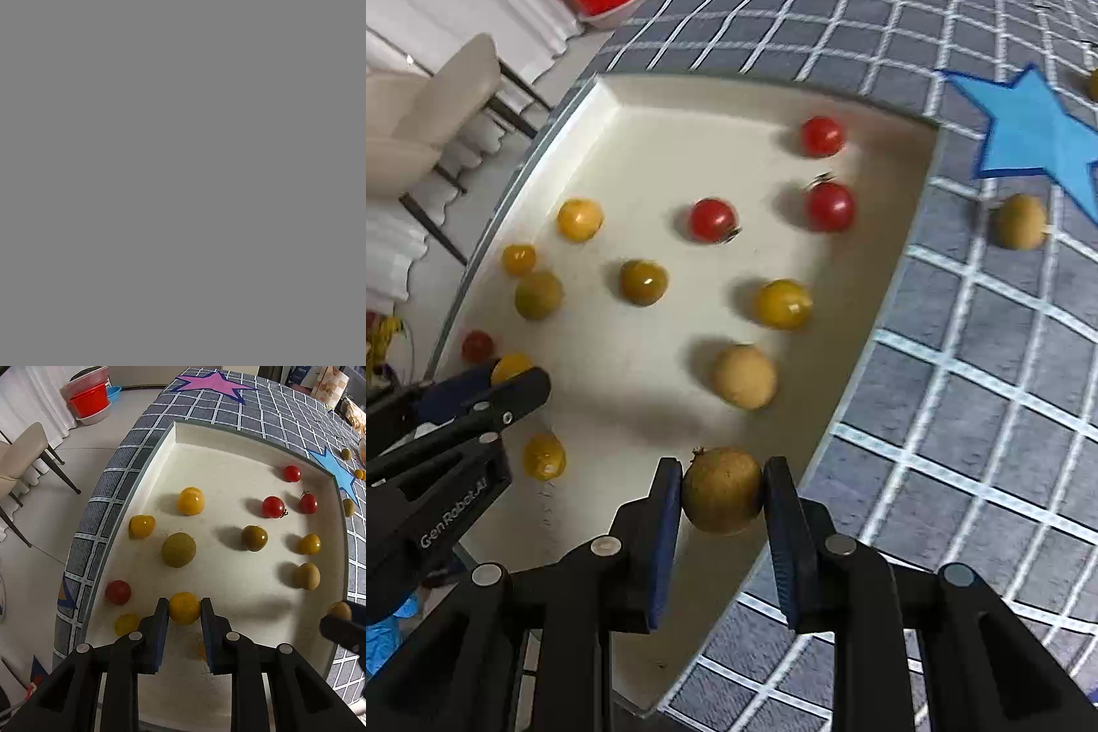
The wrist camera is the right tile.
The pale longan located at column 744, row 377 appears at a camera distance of 14.7 cm.
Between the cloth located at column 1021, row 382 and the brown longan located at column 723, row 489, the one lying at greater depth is the cloth.
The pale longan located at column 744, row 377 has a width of 2.6 cm.
